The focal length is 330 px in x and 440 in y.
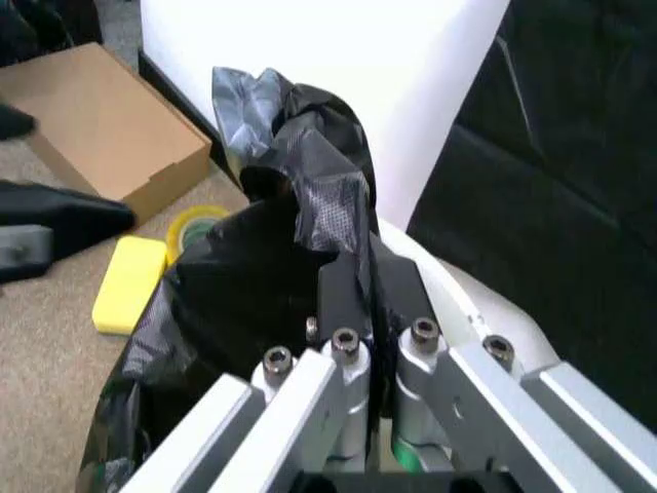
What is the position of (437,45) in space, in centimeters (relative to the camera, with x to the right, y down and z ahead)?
(11.9, -15.8, 34.7)

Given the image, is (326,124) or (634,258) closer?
(326,124)

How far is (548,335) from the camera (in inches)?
13.76

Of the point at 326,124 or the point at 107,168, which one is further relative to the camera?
the point at 107,168

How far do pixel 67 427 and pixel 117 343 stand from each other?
0.288 ft

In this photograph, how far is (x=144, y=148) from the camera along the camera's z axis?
55.2cm

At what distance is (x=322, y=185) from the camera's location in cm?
13.0

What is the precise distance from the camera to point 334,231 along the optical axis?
0.13m

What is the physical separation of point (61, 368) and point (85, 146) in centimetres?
25.8

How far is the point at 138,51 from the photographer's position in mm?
697

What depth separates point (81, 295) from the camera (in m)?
0.46

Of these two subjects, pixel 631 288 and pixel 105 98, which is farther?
pixel 105 98

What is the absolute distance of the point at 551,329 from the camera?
34.5cm

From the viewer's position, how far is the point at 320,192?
0.424ft

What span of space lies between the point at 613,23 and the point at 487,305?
8.49 inches

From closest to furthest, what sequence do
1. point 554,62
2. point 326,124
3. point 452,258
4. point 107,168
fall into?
point 326,124, point 554,62, point 452,258, point 107,168

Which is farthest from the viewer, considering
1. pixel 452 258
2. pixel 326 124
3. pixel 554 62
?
pixel 452 258

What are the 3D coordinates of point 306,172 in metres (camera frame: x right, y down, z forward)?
(-0.007, -0.023, 0.134)

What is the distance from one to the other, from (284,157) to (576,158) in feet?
0.87

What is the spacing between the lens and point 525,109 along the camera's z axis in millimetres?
285

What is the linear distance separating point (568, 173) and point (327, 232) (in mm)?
264

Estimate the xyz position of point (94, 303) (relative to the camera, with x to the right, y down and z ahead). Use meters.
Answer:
(-0.315, 0.057, 0.460)

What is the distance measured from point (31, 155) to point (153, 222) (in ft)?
0.70
